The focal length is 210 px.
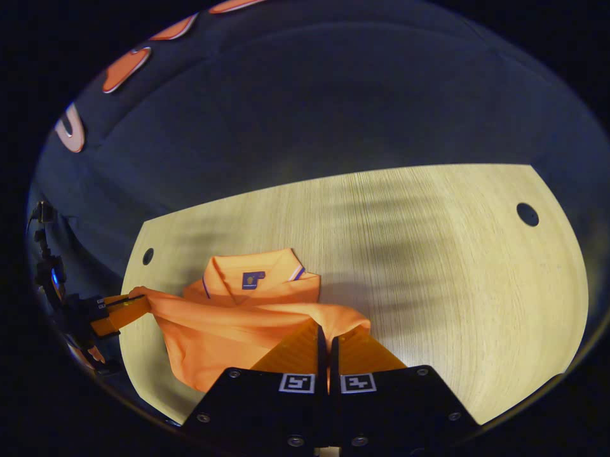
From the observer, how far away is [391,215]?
0.323 metres

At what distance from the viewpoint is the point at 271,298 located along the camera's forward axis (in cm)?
29.8

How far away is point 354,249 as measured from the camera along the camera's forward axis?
0.308 m

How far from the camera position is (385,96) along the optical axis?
201 mm

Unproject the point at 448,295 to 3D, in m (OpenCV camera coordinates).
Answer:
(0.196, 0.105, 0.217)

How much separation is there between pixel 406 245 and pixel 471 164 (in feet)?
0.956

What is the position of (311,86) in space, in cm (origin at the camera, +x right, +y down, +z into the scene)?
(0.2, -20.1, 19.6)

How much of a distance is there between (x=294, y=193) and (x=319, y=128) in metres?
0.178

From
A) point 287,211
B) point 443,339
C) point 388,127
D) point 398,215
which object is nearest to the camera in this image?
point 443,339

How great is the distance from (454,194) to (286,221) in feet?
1.077

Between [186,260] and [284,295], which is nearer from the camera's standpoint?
[284,295]

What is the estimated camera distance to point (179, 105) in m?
0.191

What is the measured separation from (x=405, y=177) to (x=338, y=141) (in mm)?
161

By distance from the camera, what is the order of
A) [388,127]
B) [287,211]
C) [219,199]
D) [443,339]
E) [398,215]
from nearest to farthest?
[443,339] → [388,127] → [398,215] → [287,211] → [219,199]

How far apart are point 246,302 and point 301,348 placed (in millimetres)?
227

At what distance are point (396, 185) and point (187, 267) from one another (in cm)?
48.6

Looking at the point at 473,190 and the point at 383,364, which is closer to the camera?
the point at 383,364

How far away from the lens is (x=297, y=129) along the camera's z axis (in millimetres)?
272

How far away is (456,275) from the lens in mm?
228

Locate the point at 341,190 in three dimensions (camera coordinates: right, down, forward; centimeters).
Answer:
(7.0, -8.5, 38.6)

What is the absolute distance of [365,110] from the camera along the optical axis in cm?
23.0

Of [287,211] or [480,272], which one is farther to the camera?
[287,211]

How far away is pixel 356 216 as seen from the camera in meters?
0.343
